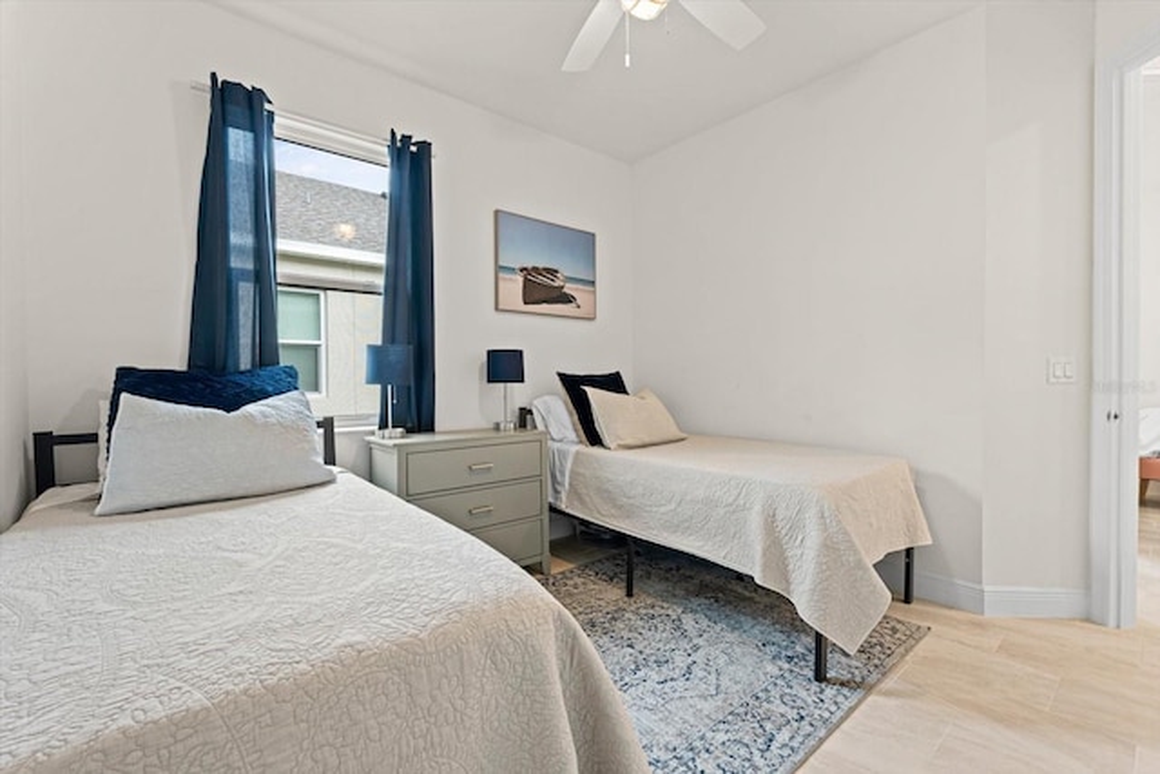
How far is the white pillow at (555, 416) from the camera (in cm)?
312.5
